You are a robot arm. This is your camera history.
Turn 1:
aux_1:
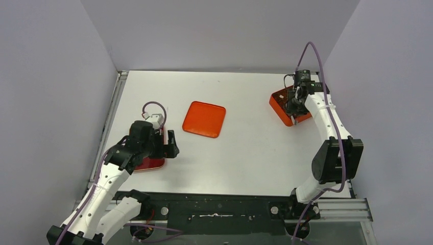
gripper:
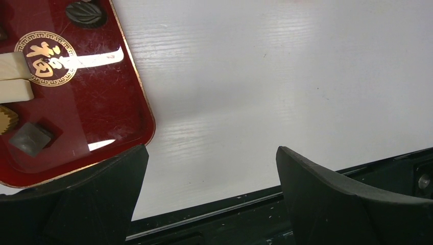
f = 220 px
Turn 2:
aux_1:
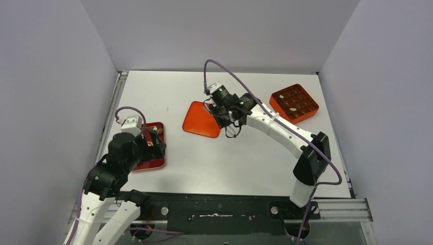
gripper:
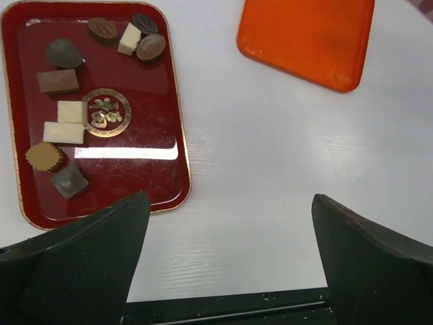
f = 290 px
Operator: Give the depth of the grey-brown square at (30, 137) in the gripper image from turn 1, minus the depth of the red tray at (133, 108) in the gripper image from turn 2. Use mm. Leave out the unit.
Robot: -116
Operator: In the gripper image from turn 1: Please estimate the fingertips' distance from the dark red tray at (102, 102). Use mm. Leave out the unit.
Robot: 167
